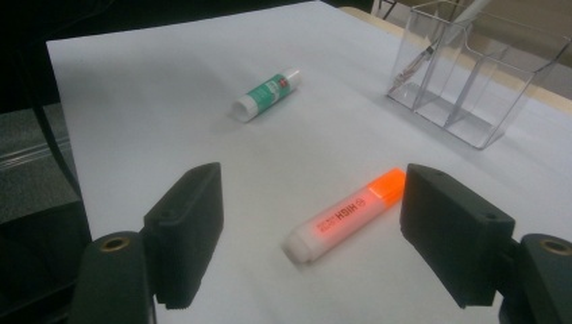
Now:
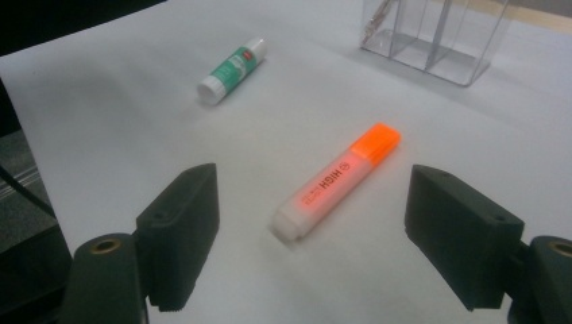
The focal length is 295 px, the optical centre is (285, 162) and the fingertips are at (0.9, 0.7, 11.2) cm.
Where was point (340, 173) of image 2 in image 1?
[356, 208]
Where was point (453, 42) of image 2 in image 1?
[473, 107]
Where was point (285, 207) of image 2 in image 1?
[300, 230]
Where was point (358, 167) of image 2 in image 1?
[372, 205]
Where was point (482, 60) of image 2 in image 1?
[498, 128]
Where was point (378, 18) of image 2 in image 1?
[408, 72]
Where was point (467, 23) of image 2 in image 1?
[488, 93]
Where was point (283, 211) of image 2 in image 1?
[298, 233]
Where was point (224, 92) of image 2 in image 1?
[256, 112]
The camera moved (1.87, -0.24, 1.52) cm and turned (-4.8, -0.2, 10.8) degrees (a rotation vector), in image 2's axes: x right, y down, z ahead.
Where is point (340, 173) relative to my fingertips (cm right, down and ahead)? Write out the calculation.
Same point in image 1: (356, 208)
Lens distortion: small
With the camera's turn undone = (356, 208) rotated by (4.8, 0.2, -10.8) degrees = (362, 169)
Disparity in x = 362 - 340 = 22 px
Pixels from centre = 362 - 285 = 77 px
Depth = (focal length · move right - pixels from centre · move ahead) / disparity = (295 · 1.87 - 77 · 1.52) / 22 = (551.65 - 117.04) / 22 = 434.61 / 22 = 19.8 cm
Right of the camera = (x - centre x) · depth / focal length = (340 - 285) · 19.8 / 295 = 3.7 cm
Down from the camera = (y - centre y) · depth / focal length = (173 - 162) · 19.8 / 295 = 0.7 cm
From the fingertips = (right, down, depth) - fingertips = (3.7, 0.7, 19.8) - (0.9, 0.7, 11.2) = (2.8, 0.0, 8.6) cm
Would closing now pinch that exact spot? no
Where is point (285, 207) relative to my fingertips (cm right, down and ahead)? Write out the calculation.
Same point in image 1: (300, 230)
Lens distortion: small
With the camera's turn undone = (300, 230) rotated by (4.8, 0.2, -10.8) degrees = (311, 201)
Disparity in x = 311 - 285 = 26 px
Pixels from centre = 311 - 285 = 26 px
Depth = (focal length · move right - pixels from centre · move ahead) / disparity = (295 · 1.87 - 26 · 1.52) / 26 = (551.65 - 39.52) / 26 = 512.13 / 26 = 19.7 cm
Right of the camera = (x - centre x) · depth / focal length = (285 - 285) · 19.7 / 295 = 0.0 cm
Down from the camera = (y - centre y) · depth / focal length = (207 - 162) · 19.7 / 295 = 3.0 cm
From the fingertips = (right, down, depth) - fingertips = (0.0, 3.0, 19.7) - (0.9, 0.7, 11.2) = (-0.9, 2.3, 8.5) cm
Would closing now pinch that exact spot? no
